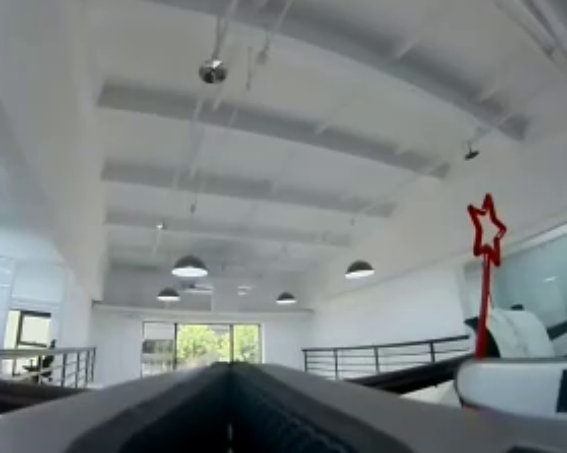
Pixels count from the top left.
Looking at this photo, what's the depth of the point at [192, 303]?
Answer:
6105 millimeters from the camera.
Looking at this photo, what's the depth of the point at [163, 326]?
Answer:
5778 millimeters from the camera.
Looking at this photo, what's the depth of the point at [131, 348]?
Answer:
5381 millimeters from the camera.
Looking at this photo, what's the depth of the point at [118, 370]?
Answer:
5166 millimeters from the camera.
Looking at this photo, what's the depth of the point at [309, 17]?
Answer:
2350 millimeters from the camera.
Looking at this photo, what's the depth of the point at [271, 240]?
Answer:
5987 millimeters from the camera.
